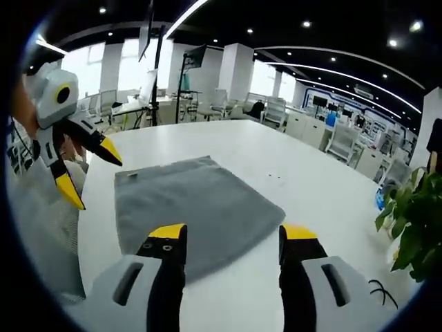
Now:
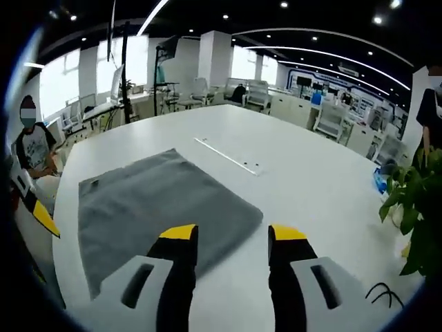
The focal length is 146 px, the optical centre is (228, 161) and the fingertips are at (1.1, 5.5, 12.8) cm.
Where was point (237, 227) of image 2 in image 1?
[265, 223]
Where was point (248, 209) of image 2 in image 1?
[274, 210]
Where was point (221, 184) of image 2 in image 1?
[253, 189]
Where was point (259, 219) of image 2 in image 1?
[282, 218]
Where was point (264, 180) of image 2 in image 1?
[285, 190]
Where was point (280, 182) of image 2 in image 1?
[297, 192]
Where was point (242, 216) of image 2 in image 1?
[269, 215]
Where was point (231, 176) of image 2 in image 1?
[259, 184]
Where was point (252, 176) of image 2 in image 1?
[276, 185]
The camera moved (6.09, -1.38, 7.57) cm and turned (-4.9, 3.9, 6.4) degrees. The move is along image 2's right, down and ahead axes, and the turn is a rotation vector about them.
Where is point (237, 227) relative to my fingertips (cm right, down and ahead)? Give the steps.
Same point in image 1: (265, 223)
Lens distortion: small
Corrected for the turn = (265, 223) rotated by (4.9, -3.9, -6.4) degrees = (259, 204)
Disparity in y = 204 - 227 = -23 px
Pixels from centre = 204 - 161 = 43 px
Depth = (focal length * move down - pixels from centre * move ahead) / disparity = (146 * (-1.38) - 43 * 7.57) / (-23) = (-201.48 - 325.51) / (-23) = -526.99 / (-23) = 22.9 cm
Right of the camera ~ 1.5 cm
Down from the camera ~ 11.4 cm
Offset = (right, down, depth) - fingertips = (1.5, 11.4, 22.9) - (1.1, 5.5, 12.8) = (0.4, 5.9, 10.1) cm
If I closed now, would that point be between the fingertips? no
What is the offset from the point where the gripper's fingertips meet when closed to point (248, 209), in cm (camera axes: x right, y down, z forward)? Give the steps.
Same point in image 1: (274, 210)
Lens distortion: too large to triangulate
Estimated depth ~ 27.5 cm
Right of the camera ~ 3.9 cm
Down from the camera ~ 9.7 cm
Offset = (right, down, depth) - fingertips = (3.9, 9.7, 27.5) - (1.1, 5.5, 12.8) = (2.8, 4.2, 14.7) cm
If I closed now, would that point be between the fingertips? no
